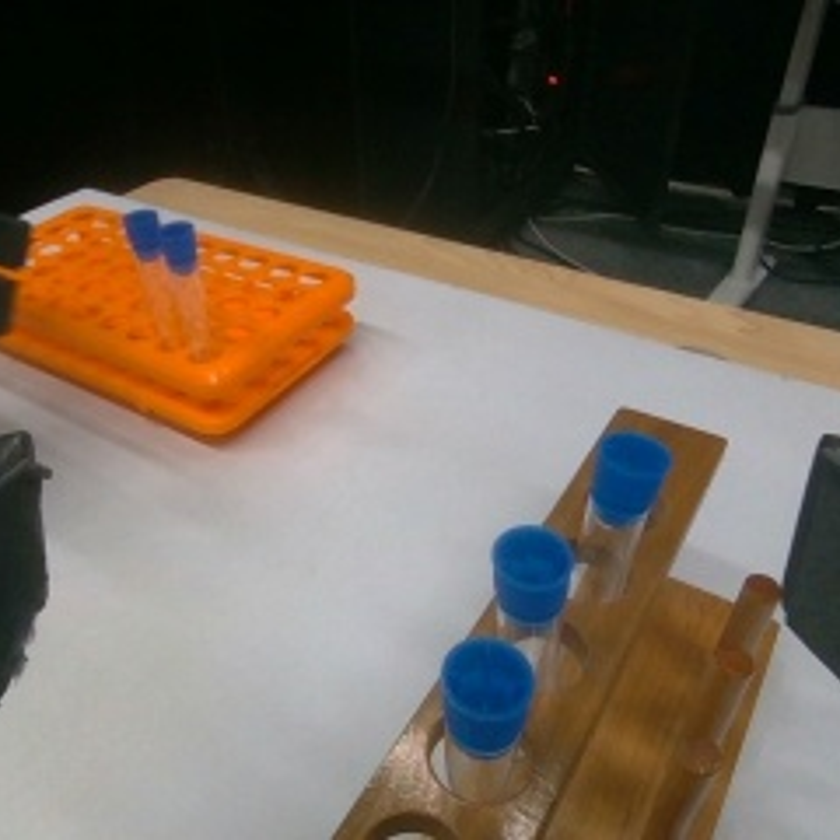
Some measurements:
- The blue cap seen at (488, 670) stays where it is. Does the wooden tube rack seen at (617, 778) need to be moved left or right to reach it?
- left
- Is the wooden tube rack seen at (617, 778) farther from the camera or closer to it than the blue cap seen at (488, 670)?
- farther
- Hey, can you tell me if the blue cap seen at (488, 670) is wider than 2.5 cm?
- no
